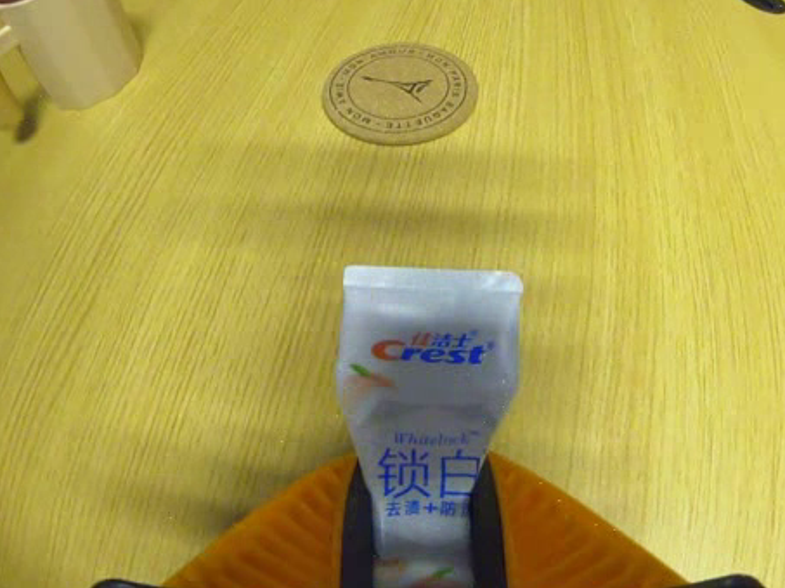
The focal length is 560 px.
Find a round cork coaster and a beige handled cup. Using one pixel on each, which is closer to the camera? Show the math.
Round cork coaster: at (401, 94), depth ≈ 32.5 cm
Beige handled cup: at (70, 30), depth ≈ 28.3 cm
Comparison: 28.3 < 32.5
Answer: beige handled cup
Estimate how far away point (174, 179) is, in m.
0.293
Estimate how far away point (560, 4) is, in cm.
38.3
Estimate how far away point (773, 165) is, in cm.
28.0
